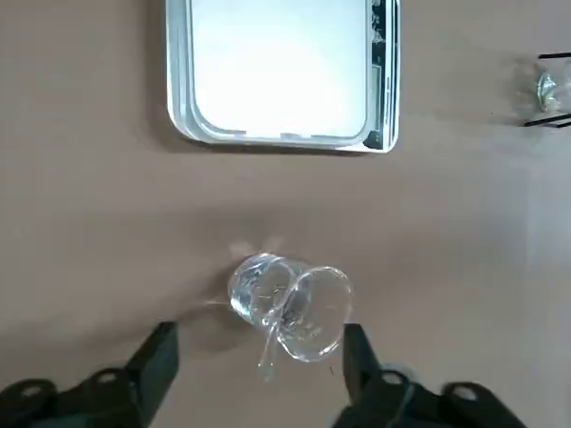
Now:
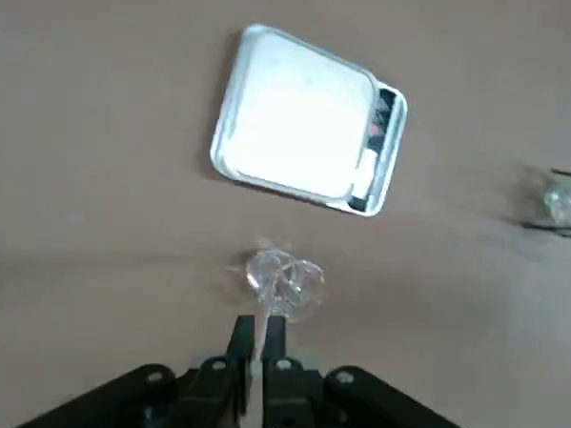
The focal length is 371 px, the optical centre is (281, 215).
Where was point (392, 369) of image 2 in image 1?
[434, 322]
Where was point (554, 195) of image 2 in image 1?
[545, 84]
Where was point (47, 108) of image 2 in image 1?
out of view
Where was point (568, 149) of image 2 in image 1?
[550, 28]
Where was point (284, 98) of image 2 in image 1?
[255, 1]
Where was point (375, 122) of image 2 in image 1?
[373, 24]
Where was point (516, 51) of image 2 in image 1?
out of view
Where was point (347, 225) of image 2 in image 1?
[358, 171]
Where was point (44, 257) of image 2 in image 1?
out of view
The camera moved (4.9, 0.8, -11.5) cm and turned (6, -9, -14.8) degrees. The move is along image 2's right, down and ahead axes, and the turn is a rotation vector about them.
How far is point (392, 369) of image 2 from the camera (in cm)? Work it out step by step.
Same point in image 1: (434, 322)
Lens distortion: small
Without the rotation = (434, 322) rotated by (-6, 9, 14.8) degrees = (473, 424)
Shift in x = 473 - 392 = 81 px
Pixels from centre = 473 - 281 = 192 px
Depth = (focal length · move right - pixels from centre · move ahead) / shift = (371 · 4.9 - 192 · (-11.5)) / 81 = (1817.9 - (-2208)) / 81 = 4025.9 / 81 = 49.7 cm
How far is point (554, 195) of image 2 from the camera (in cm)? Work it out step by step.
Same point in image 1: (545, 84)
Lens distortion: small
Without the rotation = (545, 84) rotated by (-6, 9, 14.8) degrees = (661, 198)
Shift in x = 661 - 554 = 107 px
Pixels from centre = 661 - 281 = 380 px
Depth = (focal length · move right - pixels from centre · move ahead) / shift = (371 · 4.9 - 380 · (-11.5)) / 107 = (1817.9 - (-4370)) / 107 = 6187.9 / 107 = 57.8 cm
